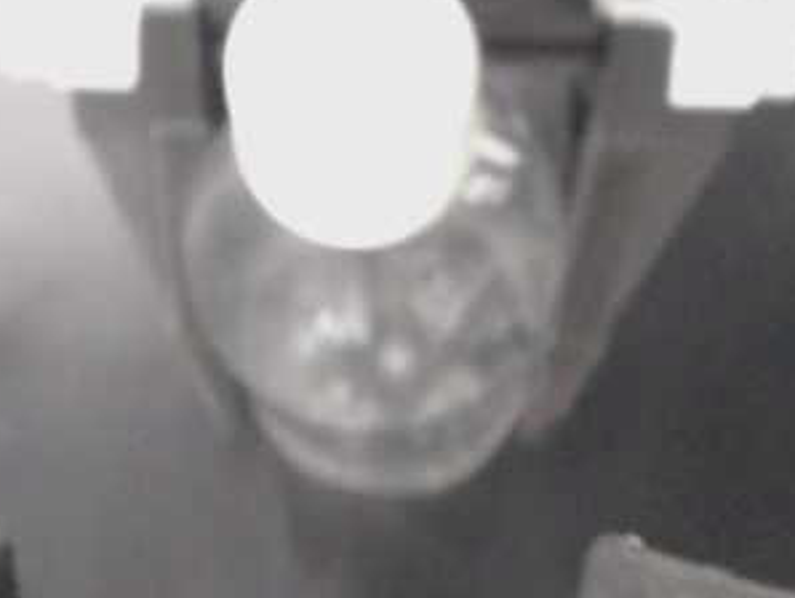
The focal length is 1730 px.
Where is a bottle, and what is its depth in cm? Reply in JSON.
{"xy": [372, 241], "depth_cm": 24.3}
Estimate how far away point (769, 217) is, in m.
0.42
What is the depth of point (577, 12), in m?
0.34
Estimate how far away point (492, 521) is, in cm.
41.5
